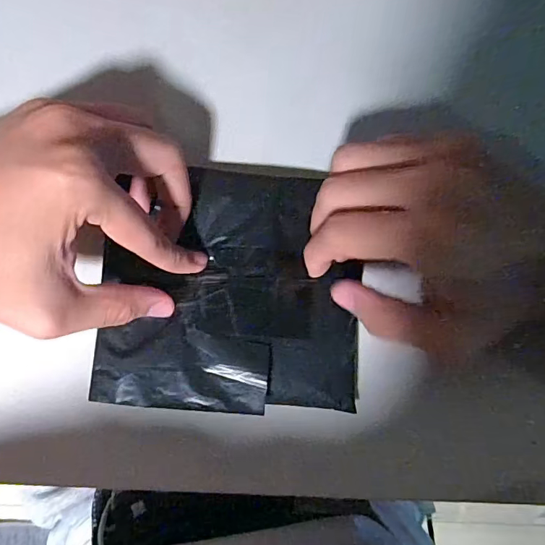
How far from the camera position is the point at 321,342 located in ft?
0.84

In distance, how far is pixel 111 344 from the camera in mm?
238

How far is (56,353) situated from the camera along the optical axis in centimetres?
26.2

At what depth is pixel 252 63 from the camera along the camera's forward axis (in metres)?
0.28

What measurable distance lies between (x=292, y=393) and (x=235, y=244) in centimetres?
8.7

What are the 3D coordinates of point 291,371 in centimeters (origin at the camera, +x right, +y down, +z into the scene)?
(1.0, 5.4, 25.2)

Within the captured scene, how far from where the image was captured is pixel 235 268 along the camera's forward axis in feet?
0.83

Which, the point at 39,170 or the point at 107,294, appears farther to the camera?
the point at 107,294

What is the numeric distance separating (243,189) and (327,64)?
0.308 feet

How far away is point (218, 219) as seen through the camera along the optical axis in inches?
10.00

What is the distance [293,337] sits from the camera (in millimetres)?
253

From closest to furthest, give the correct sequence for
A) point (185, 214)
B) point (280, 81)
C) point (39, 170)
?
point (39, 170) < point (185, 214) < point (280, 81)

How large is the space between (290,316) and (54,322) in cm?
12.1

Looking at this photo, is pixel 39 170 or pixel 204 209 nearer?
pixel 39 170

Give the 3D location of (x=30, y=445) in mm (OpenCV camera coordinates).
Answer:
(-141, 101, 252)

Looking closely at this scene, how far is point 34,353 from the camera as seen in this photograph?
0.26 metres

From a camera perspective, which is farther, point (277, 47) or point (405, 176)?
point (277, 47)

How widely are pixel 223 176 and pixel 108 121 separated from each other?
0.235ft

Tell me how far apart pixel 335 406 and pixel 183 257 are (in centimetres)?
11.8

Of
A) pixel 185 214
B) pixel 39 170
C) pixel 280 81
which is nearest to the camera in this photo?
pixel 39 170

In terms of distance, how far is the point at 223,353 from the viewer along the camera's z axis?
241 mm

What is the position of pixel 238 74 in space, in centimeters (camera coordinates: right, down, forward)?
(-2.1, -11.7, 28.0)

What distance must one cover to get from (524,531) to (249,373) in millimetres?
1220
